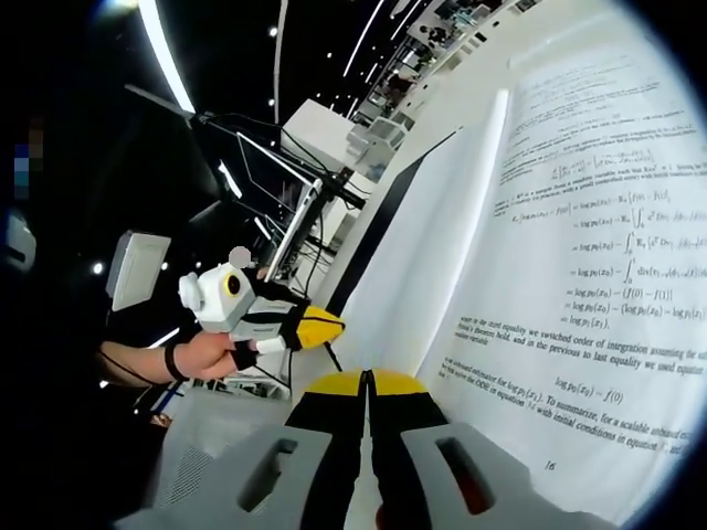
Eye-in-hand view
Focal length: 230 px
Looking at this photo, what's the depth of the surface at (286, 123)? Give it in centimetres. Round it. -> Depth: 385 centimetres.
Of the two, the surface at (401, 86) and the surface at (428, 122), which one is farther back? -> The more distant is the surface at (401, 86).
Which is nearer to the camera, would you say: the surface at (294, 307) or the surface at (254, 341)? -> The surface at (254, 341) is closer to the camera.
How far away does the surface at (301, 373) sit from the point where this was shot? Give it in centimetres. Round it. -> I'd say 32 centimetres.
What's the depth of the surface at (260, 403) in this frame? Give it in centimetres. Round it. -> About 28 centimetres.
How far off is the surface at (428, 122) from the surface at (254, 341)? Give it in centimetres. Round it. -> ~56 centimetres
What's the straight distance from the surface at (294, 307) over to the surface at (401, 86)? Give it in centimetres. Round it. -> Somewhere around 516 centimetres.
